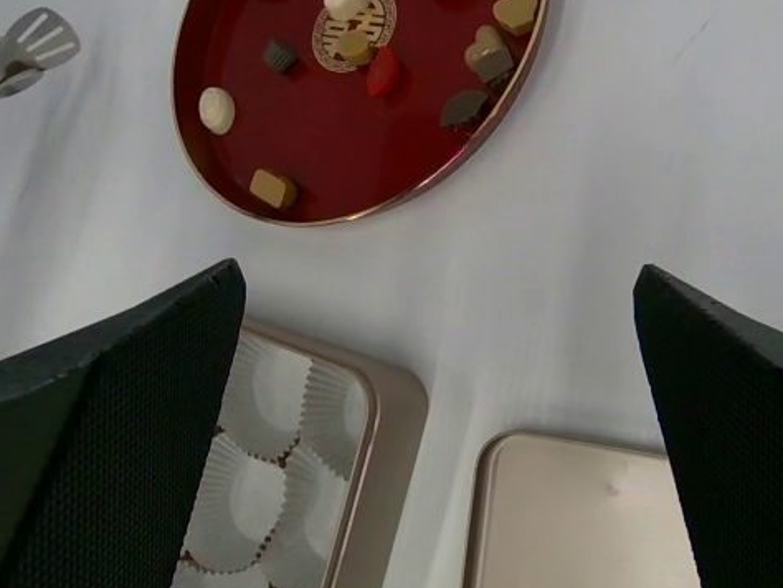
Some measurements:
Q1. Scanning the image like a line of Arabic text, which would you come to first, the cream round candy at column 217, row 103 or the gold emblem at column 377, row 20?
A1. The gold emblem.

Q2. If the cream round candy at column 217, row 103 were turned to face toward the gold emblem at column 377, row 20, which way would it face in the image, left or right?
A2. Right.

